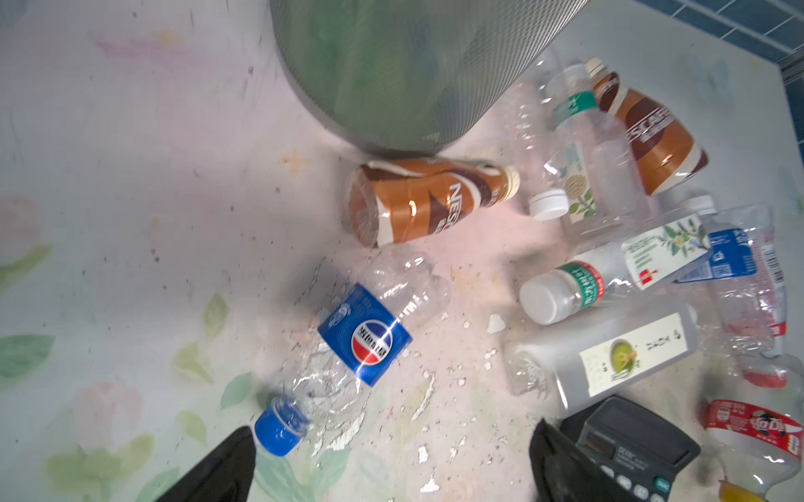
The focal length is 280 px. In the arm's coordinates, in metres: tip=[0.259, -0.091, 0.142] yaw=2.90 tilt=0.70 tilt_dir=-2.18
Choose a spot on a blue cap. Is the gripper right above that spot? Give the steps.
Blue cap: at (280, 427)
Where the gripper would land: (338, 373)
Gap right in the image ≈ -0.039 m
Gap up in the image ≈ -0.024 m
Image right, in the arm's axes = (cos(yaw), sin(yaw)) = (cos(2.90), sin(2.90)) = (-0.971, 0.239)
Image up, in the arm's axes = (-sin(yaw), cos(yaw)) = (-0.239, -0.971)
Move = gap right × image right + gap up × image up = -0.039 × (-0.971, 0.239) + (-0.024) × (-0.239, -0.971) = (0.044, 0.014) m
New position = tip + move = (0.259, -0.091) + (0.044, 0.014) = (0.303, -0.077) m
Distance to move = √(0.044² + 0.014²) = 0.046 m
Lined up (within 0.02 m)? 0.046 ≥ 0.02, so no
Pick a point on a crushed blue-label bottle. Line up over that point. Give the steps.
Crushed blue-label bottle: at (364, 333)
Where the gripper would land: (338, 373)
Gap right in the image ≈ 0.009 m
Gap up in the image ≈ 0.030 m
Image right, in the arm's axes = (cos(yaw), sin(yaw)) = (cos(2.90), sin(2.90)) = (-0.971, 0.239)
Image up, in the arm's axes = (-sin(yaw), cos(yaw)) = (-0.239, -0.971)
Move = gap right × image right + gap up × image up = 0.009 × (-0.971, 0.239) + 0.030 × (-0.239, -0.971) = (-0.016, -0.027) m
New position = tip + move = (0.259, -0.091) + (-0.016, -0.027) = (0.243, -0.118) m
Distance to move = √((-0.016)² + (-0.027)²) = 0.031 m
Lined up before the move (within 0.02 m)? 0.031 ≥ 0.02, so no
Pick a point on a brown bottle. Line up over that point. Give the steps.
Brown bottle: at (668, 154)
Where the gripper would land: (338, 373)
Gap right in the image ≈ 0.337 m
Gap up in the image ≈ 0.204 m
Image right, in the arm's axes = (cos(yaw), sin(yaw)) = (cos(2.90), sin(2.90)) = (-0.971, 0.239)
Image up, in the arm's axes = (-sin(yaw), cos(yaw)) = (-0.239, -0.971)
Move = gap right × image right + gap up × image up = 0.337 × (-0.971, 0.239) + 0.204 × (-0.239, -0.971) = (-0.376, -0.118) m
New position = tip + move = (0.259, -0.091) + (-0.376, -0.118) = (-0.117, -0.209) m
Distance to move = √((-0.376)² + (-0.118)²) = 0.394 m
Lined up before the move (within 0.02 m)? 0.394 ≥ 0.02, so no
